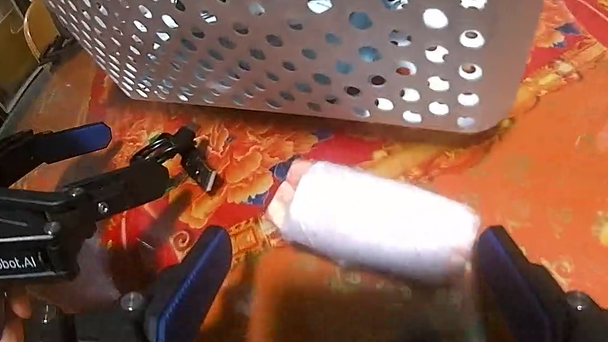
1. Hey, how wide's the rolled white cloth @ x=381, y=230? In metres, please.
0.033 metres
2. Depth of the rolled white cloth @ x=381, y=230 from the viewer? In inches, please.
4.3 inches
